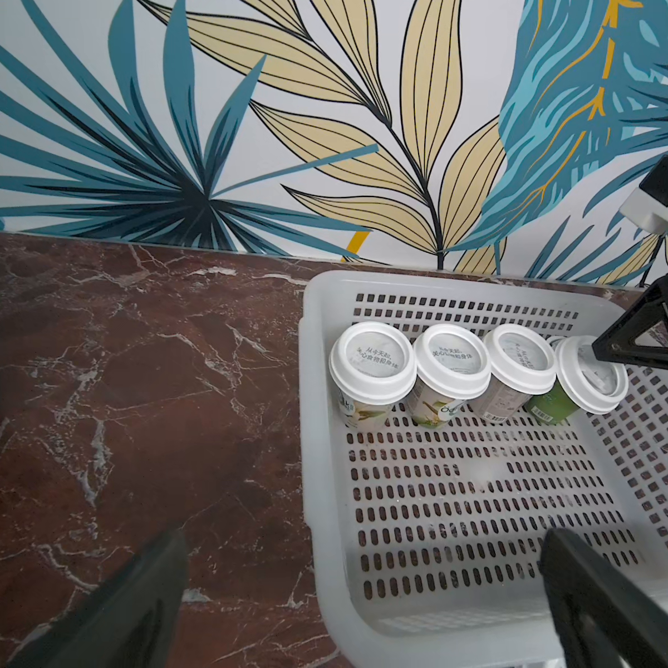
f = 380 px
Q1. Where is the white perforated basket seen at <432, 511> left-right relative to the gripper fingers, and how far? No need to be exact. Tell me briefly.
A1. Just about 2 inches to the right.

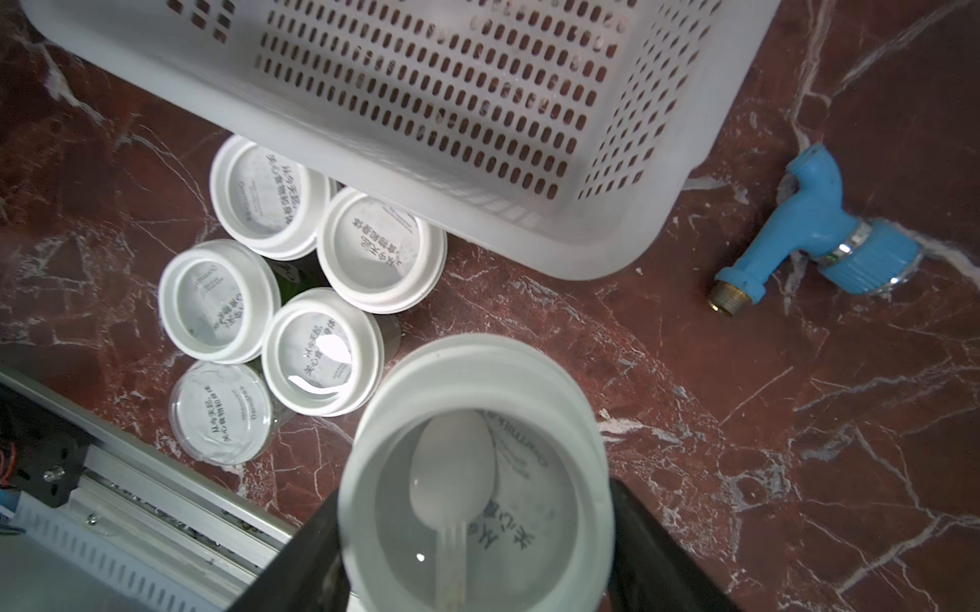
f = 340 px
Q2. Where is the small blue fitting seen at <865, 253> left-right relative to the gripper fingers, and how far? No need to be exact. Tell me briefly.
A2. Just about 9 inches to the right.

